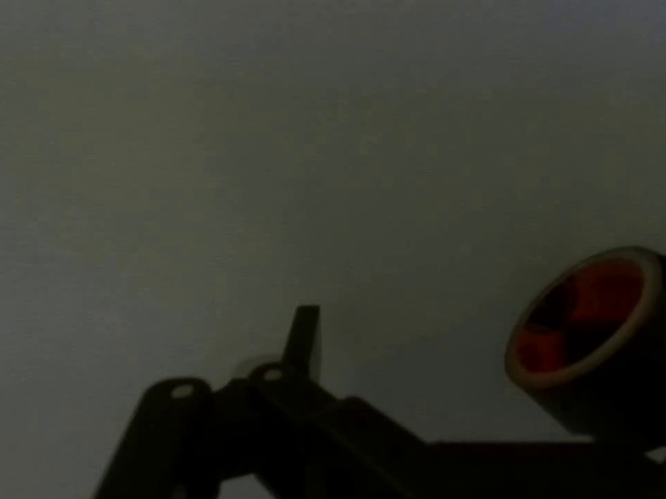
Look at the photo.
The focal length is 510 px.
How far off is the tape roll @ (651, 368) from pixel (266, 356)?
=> 12.0 centimetres
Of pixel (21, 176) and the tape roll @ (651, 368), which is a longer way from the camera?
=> pixel (21, 176)
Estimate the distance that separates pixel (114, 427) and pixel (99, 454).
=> That's roughly 1.7 centimetres.
